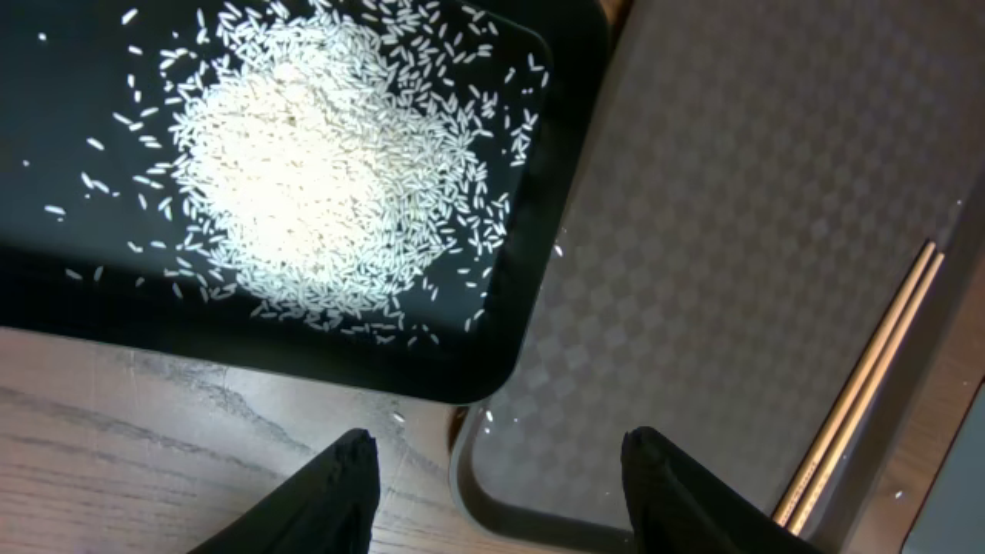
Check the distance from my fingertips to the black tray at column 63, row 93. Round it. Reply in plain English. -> The straight-line distance between the gripper tips and the black tray at column 63, row 93 is 0.22 metres.
